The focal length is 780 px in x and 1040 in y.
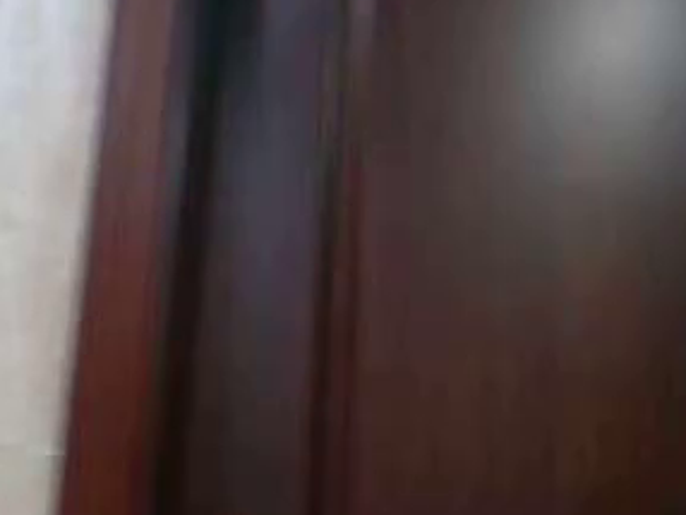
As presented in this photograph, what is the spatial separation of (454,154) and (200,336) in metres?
0.271

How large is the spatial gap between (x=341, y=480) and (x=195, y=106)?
0.288 m

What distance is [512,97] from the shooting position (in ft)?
2.572

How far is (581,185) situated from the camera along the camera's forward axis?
753 mm

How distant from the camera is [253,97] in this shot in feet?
2.614

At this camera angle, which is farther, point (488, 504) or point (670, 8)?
point (670, 8)

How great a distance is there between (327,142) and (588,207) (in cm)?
24.2

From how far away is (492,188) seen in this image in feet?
2.483

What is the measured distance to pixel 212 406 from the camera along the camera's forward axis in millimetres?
705

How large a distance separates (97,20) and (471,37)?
362 mm

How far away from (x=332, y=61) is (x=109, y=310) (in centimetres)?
31.0

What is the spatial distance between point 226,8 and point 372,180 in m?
0.209

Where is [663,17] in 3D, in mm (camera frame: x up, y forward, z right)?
(163, 798, 291)

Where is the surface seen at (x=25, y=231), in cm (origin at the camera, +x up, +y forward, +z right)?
(1.9, 69.1, -29.3)

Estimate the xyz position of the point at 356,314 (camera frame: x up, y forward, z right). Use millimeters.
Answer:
(-41, 727, 9)

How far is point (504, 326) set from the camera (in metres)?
0.717

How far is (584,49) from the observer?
0.794m

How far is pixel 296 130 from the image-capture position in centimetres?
78.7

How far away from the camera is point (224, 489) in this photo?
0.683 meters

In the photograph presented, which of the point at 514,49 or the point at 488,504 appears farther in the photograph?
the point at 514,49
